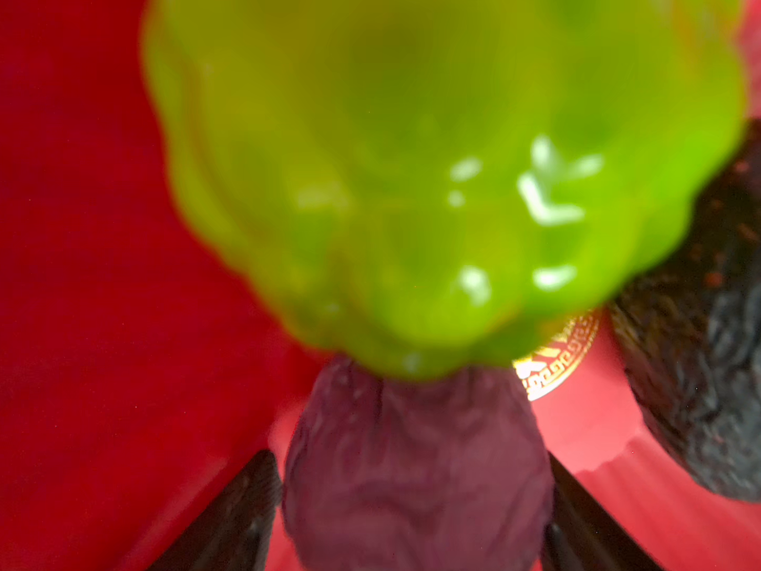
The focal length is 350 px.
Lining my fingers up with the wrinkled purple round fruit takes a sideways move of 3 millimetres right.
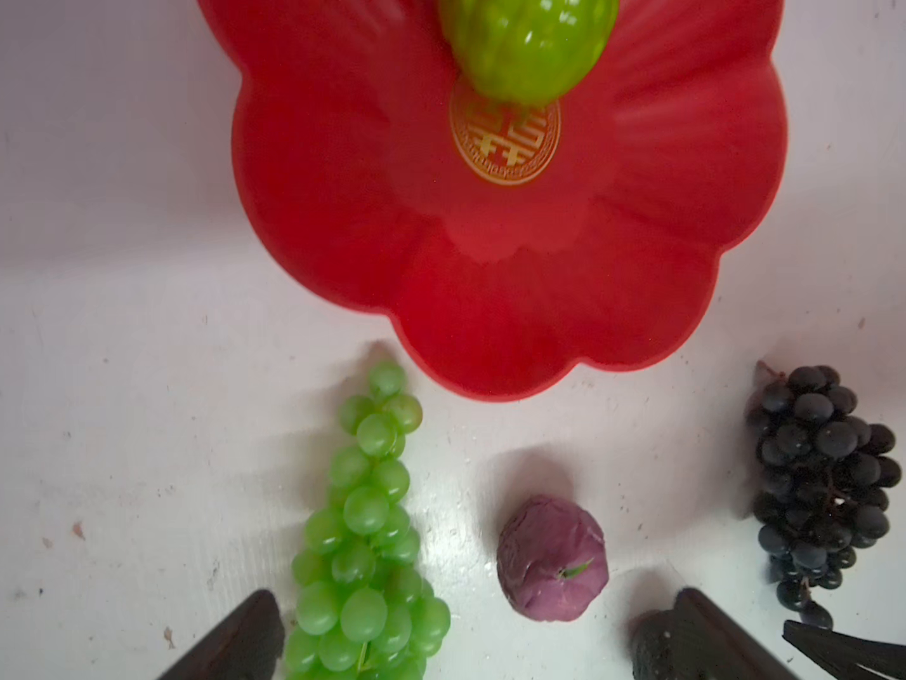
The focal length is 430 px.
Lining my fingers up with the wrinkled purple round fruit takes a sideways move of 38 millimetres right.
